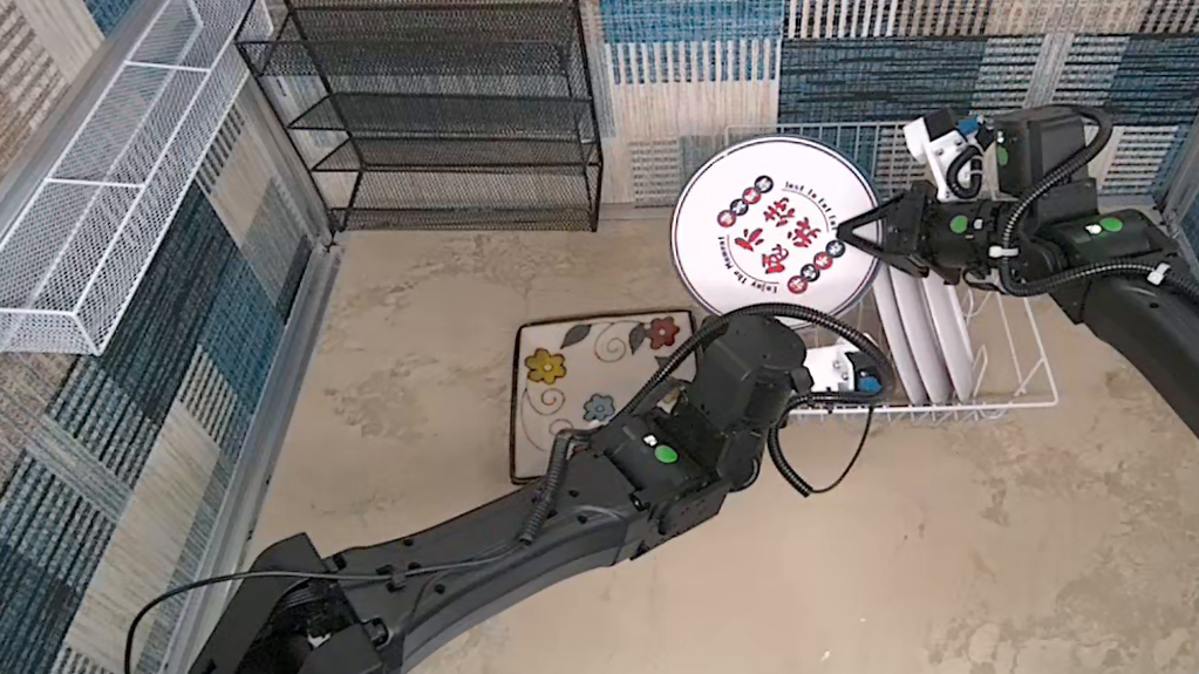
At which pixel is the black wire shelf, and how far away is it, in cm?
(434, 99), 112.1 cm
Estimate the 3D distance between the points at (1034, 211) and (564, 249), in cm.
69.6
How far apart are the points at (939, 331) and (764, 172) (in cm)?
24.1
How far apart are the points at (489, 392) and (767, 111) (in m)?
0.497
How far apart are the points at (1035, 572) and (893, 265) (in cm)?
37.2
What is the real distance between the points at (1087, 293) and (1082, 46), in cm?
58.9
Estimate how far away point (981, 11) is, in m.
1.046
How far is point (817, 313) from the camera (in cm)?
60.8
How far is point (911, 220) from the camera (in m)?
0.734
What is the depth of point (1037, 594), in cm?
89.1
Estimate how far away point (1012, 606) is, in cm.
88.3
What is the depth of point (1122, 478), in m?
0.969
